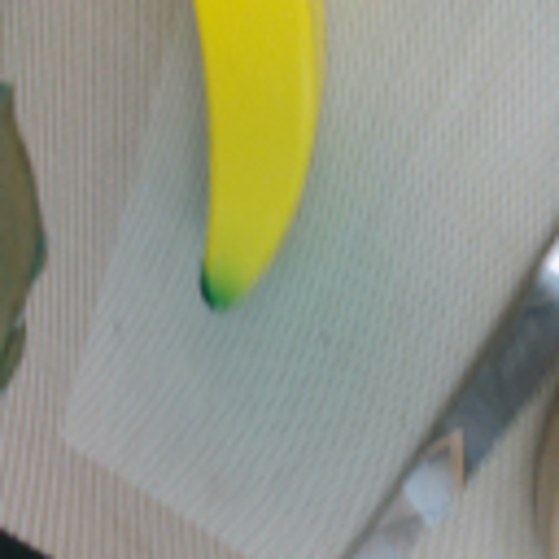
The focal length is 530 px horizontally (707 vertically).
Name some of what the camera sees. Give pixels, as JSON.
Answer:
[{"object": "yellow banana", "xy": [259, 137]}]

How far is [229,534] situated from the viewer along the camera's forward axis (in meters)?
0.16
